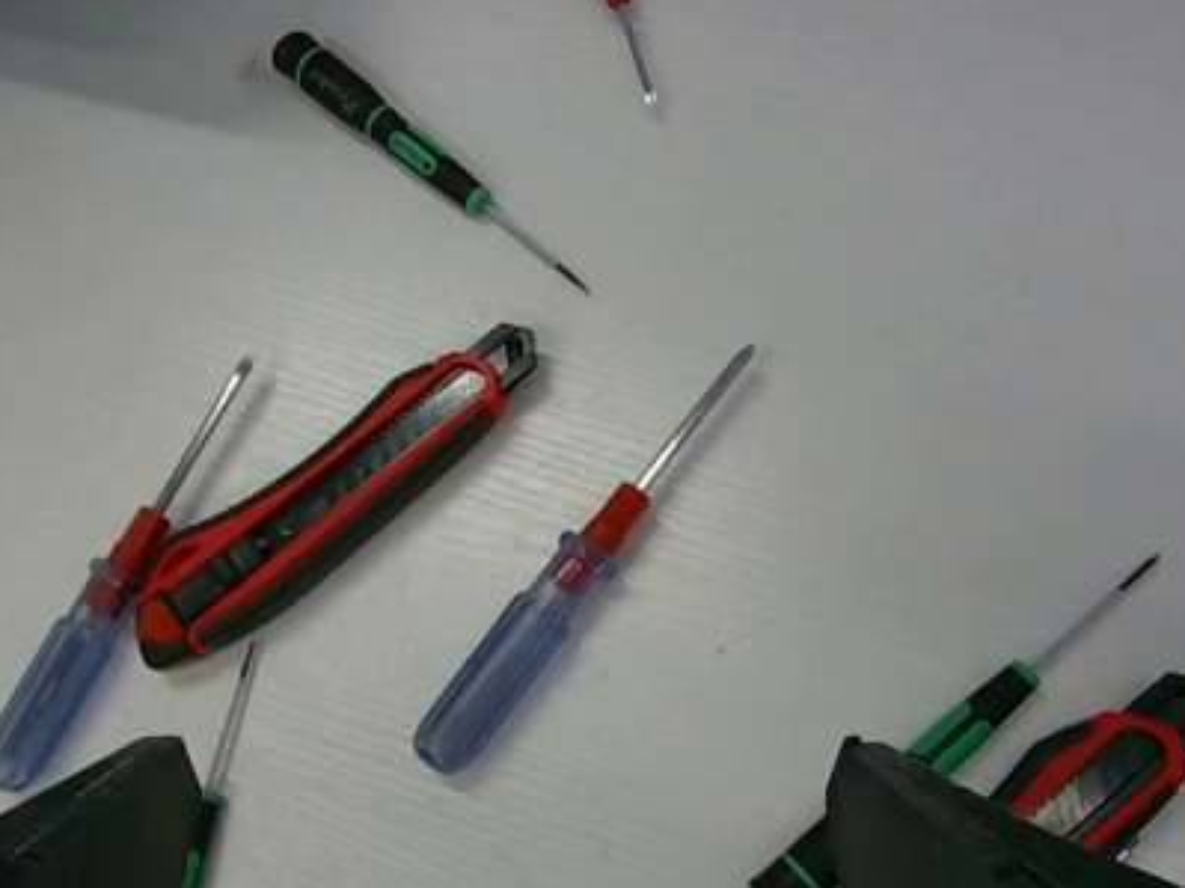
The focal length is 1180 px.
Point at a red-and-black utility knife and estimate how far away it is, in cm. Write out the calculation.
Pixel: (247, 562)
Edges: (139, 637), (536, 355)
Apparent size = √((536 − 139)² + (637 − 355)²) = 487 px
Real size ≈ 15.4 cm
Distance from the camera = focal length × real size ÷ apparent size = 1180 × 15.4 ÷ 487 = 37.3 cm
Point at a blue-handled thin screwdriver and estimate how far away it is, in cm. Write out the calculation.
Pixel: (530, 634)
Edges: (429, 765), (743, 347)
Apparent size = √((743 − 429)² + (765 − 347)²) = 523 px
Real size ≈ 15.7 cm
Distance from the camera = focal length × real size ÷ apparent size = 1180 × 15.7 ÷ 523 = 35.4 cm
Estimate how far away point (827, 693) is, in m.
0.335
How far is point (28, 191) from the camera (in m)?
0.437
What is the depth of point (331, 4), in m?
0.423
